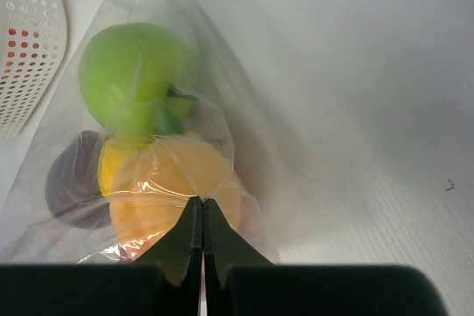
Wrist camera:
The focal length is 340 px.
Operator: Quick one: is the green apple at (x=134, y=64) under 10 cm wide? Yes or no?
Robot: Yes.
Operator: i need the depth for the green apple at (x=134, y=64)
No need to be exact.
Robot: ~21 cm.
